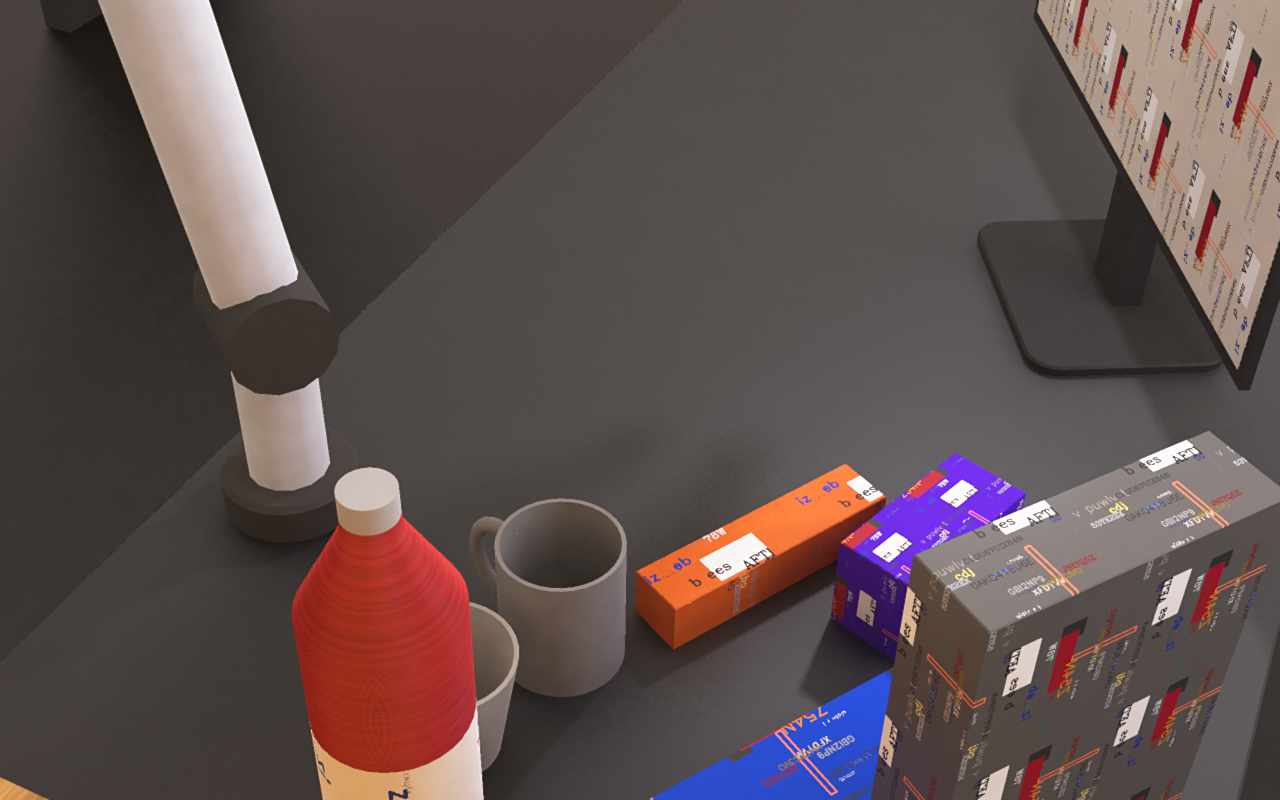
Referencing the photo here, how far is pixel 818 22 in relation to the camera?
1.827 metres

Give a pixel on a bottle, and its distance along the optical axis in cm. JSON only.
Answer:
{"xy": [387, 656], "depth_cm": 78.0}

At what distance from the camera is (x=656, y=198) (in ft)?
5.050

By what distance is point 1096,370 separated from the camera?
1.337 metres

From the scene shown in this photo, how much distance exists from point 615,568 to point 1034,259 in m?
0.612

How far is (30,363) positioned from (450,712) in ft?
6.383

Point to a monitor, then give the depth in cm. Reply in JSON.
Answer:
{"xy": [1175, 178], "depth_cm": 122.8}

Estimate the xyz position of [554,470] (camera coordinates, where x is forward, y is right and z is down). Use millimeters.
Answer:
(1240, -65, 54)

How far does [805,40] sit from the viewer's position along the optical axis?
70.60 inches

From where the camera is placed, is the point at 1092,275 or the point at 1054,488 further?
the point at 1092,275

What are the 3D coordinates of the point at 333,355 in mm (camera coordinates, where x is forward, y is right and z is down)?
(1098, -207, -30)

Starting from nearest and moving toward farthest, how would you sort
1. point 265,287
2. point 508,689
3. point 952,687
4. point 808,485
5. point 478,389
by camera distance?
1. point 952,687
2. point 508,689
3. point 265,287
4. point 808,485
5. point 478,389

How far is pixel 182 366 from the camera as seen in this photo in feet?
8.388

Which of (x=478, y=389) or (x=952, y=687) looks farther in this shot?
(x=478, y=389)

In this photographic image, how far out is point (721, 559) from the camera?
43.84 inches

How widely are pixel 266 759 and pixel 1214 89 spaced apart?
0.793m

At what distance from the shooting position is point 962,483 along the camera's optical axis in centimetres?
112.7

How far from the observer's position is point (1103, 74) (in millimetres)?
1377

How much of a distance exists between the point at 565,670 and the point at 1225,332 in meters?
0.520
